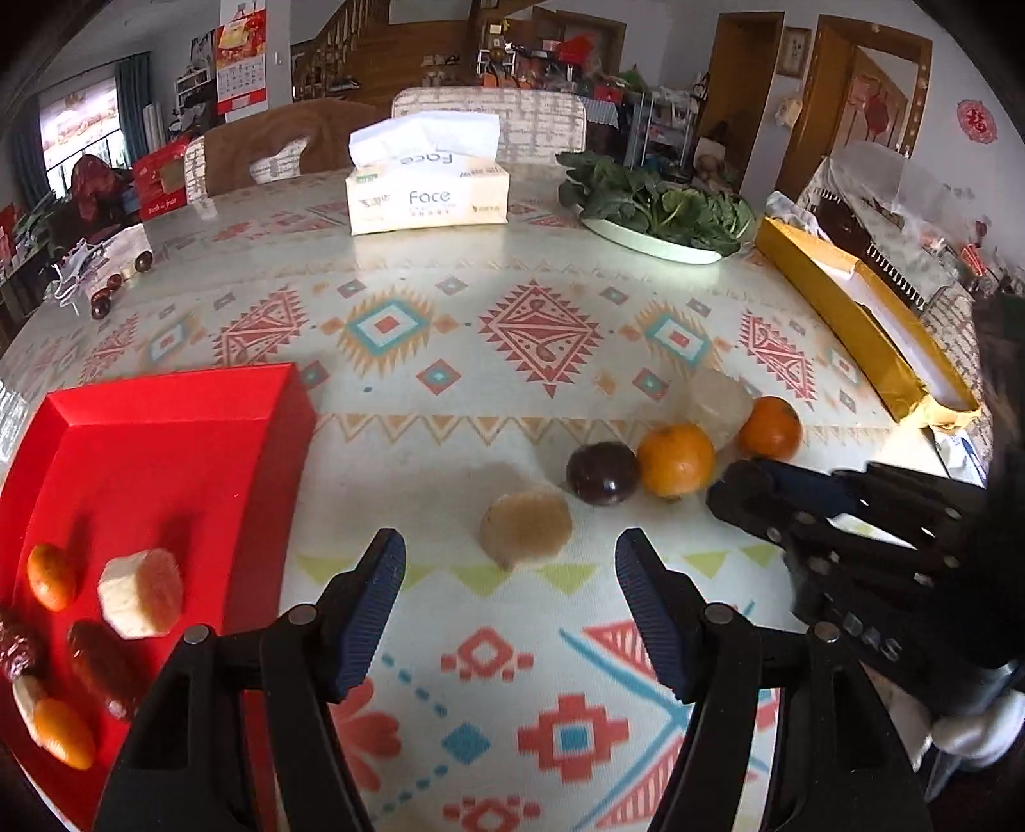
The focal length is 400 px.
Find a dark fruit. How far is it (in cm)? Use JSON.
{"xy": [603, 475], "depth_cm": 14.6}
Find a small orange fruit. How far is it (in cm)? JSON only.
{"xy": [678, 454], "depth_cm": 14.5}
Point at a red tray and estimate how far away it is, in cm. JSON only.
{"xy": [186, 463], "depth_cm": 14.7}
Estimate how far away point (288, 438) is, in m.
0.144
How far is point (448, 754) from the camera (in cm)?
9.6
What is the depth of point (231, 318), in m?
0.226
